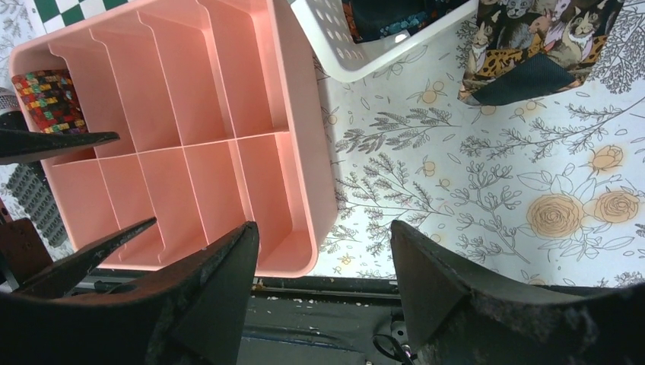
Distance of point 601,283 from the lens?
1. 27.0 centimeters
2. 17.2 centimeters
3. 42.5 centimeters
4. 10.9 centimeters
1
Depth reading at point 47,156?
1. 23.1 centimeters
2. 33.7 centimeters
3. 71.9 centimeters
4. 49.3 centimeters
1
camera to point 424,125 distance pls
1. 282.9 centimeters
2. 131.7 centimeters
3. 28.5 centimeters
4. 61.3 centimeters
3
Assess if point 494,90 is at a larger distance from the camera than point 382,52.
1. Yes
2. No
2
